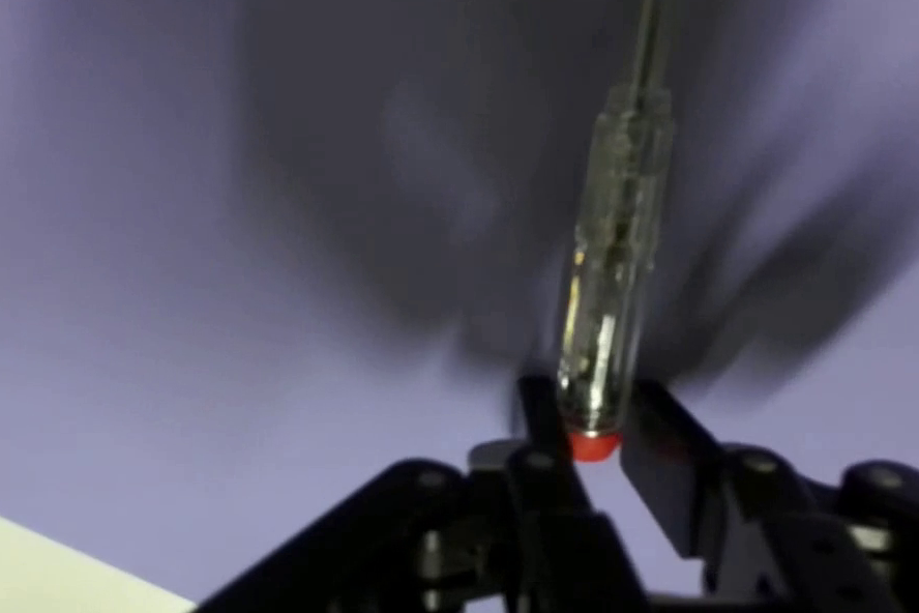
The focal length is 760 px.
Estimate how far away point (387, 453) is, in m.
0.19
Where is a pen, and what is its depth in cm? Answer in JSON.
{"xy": [608, 311], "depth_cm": 15.2}
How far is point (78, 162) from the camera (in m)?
0.15
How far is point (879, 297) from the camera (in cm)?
16.1
